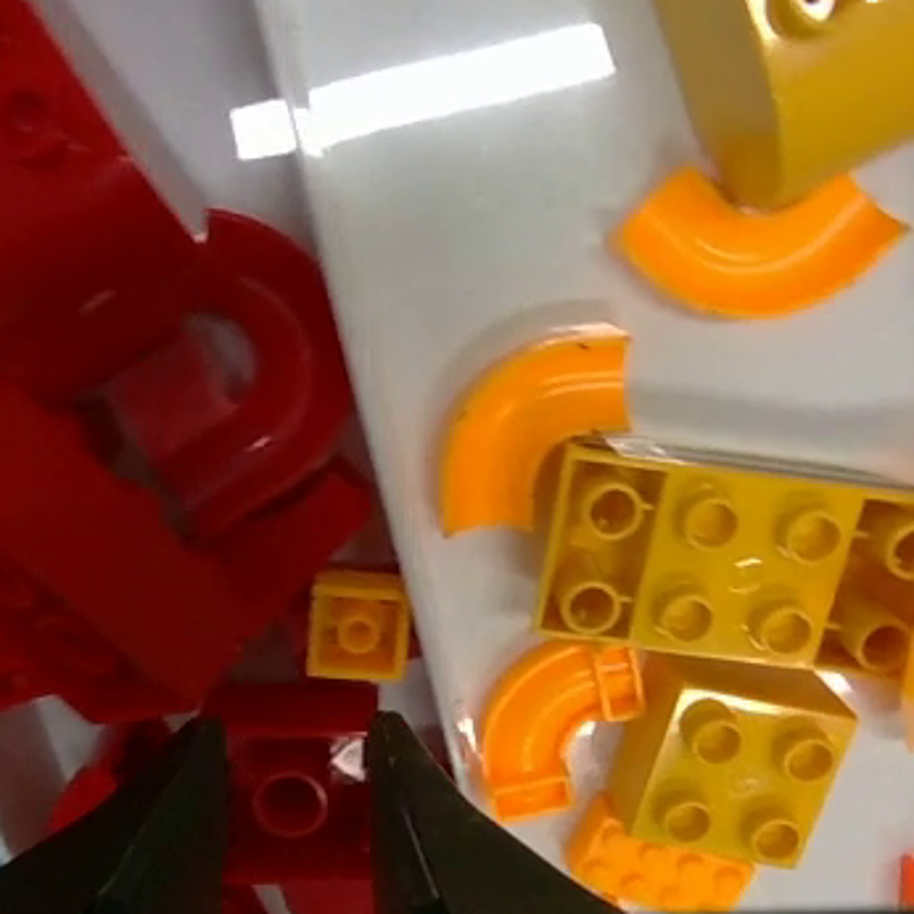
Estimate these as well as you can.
Quick one: is the yellow brick seen at 725,772 under 5 centimeters wide?
Yes.
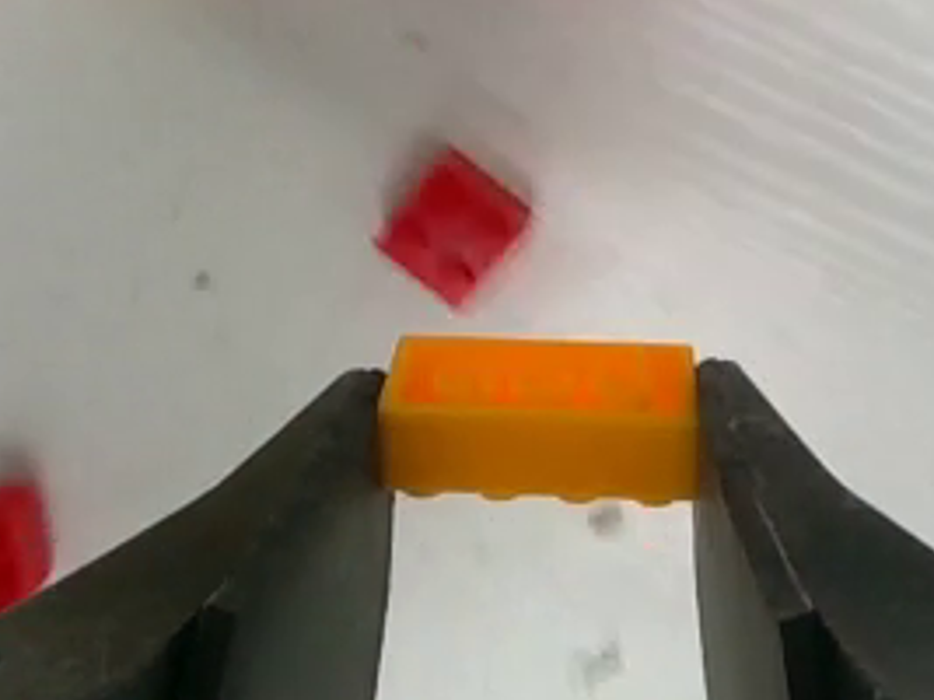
Quick one: is the tiny red lego seen at 460,222 under 4 centimeters wide?
Yes.
